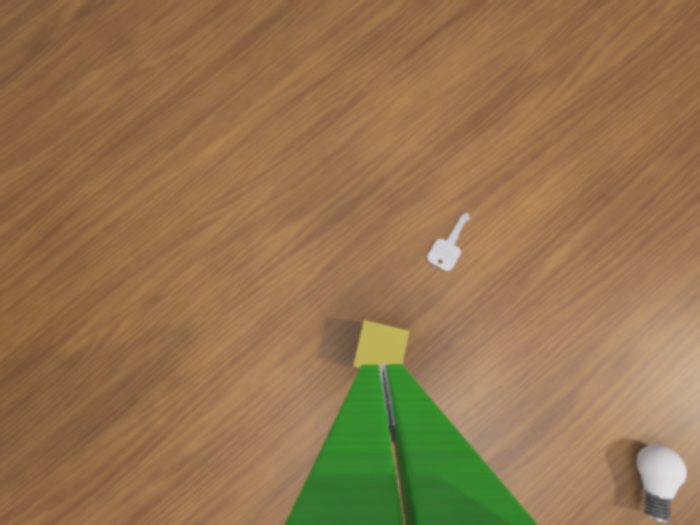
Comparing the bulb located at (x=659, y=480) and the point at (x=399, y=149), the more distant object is the point at (x=399, y=149).
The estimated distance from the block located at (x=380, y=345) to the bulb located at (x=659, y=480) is 18 centimetres.
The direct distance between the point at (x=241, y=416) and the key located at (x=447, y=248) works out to 19 centimetres.
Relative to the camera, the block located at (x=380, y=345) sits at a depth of 27 centimetres.
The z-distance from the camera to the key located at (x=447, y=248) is 31 centimetres.
